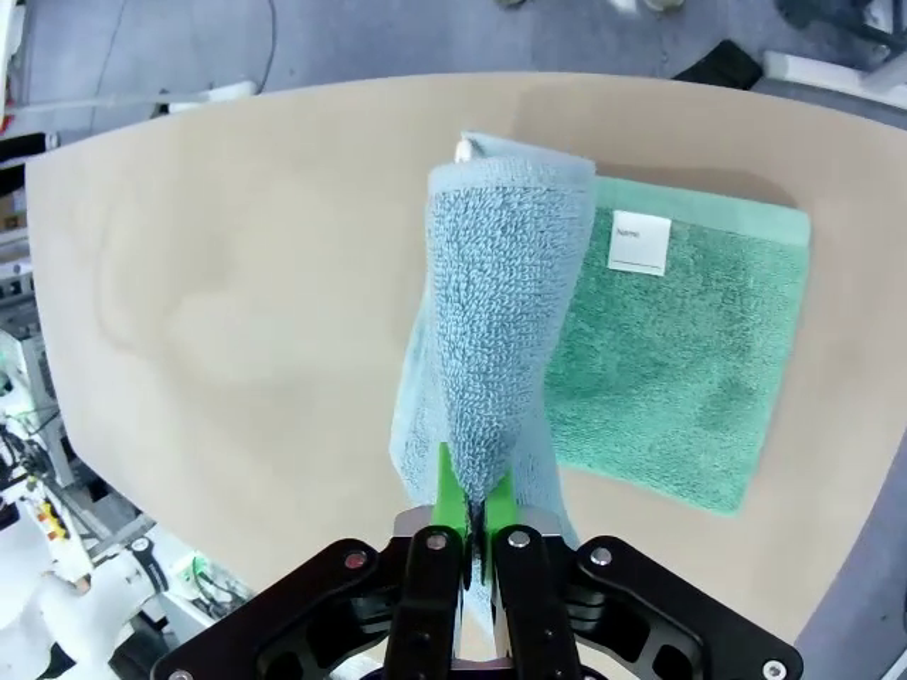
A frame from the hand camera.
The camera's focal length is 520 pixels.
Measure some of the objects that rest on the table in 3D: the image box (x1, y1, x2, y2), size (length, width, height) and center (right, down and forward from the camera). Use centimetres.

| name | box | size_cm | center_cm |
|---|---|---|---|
| green towel | [546, 178, 811, 514] | [17.4, 13.3, 3.2] | [12.4, 0.2, 27.5] |

